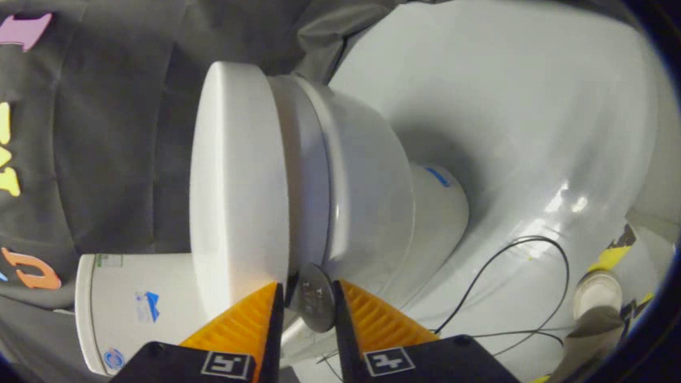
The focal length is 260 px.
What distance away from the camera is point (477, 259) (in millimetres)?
416

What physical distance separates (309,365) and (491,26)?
4.360 ft

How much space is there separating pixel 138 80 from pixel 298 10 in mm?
598

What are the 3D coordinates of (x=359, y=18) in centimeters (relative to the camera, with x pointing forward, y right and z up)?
(66.8, 8.7, 64.8)

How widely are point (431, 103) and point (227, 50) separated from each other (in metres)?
0.658

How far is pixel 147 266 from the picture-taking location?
423mm

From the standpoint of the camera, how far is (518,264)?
34.4cm

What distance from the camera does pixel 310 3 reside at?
0.636 meters

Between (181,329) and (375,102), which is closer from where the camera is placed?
(181,329)

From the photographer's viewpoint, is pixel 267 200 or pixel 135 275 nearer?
pixel 267 200

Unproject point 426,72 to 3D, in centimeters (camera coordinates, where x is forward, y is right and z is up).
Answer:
(52.7, 21.3, 31.5)

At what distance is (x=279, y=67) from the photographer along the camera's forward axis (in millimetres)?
805

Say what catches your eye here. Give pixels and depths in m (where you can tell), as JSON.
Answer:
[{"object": "cistern", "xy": [132, 306], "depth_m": 0.322}, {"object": "white floor", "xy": [510, 89], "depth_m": 0.376}, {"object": "seat", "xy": [305, 161]}, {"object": "small grey round cap", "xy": [314, 299]}, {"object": "white toilet lid", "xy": [236, 177], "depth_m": 0.129}, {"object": "white bowl", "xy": [373, 185]}]

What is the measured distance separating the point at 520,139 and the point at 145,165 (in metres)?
1.089

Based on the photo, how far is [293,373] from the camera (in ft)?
2.829

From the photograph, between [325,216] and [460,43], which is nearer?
[325,216]

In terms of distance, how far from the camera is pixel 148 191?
31.25 inches

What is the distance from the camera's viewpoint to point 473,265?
1.373 ft
